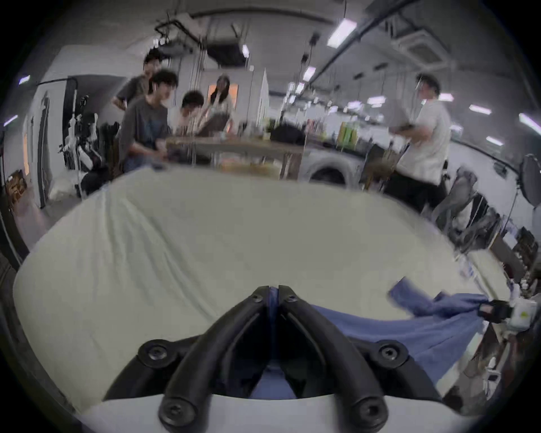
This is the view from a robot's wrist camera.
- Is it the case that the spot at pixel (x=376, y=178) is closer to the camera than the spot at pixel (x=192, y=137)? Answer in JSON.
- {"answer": false}
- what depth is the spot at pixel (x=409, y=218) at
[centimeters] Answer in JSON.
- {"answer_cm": 81.9}
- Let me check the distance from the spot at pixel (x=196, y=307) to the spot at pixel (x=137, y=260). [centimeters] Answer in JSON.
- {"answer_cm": 18.2}
